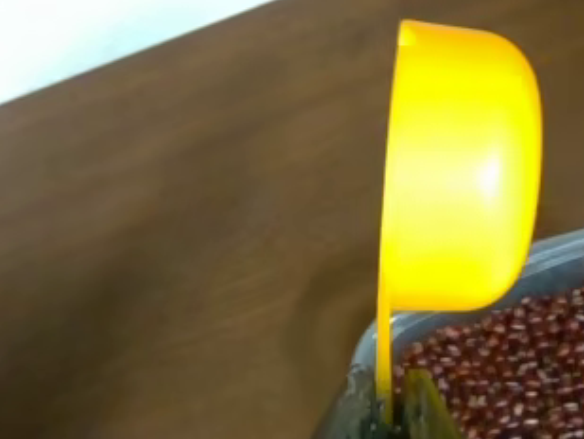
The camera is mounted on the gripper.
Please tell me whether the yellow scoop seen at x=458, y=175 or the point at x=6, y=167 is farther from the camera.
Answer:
The point at x=6, y=167
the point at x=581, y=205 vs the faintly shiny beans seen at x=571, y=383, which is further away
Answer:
The point at x=581, y=205
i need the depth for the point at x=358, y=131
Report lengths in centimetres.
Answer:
Roughly 41.4 cm
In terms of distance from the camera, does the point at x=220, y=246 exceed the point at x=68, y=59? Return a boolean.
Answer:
False
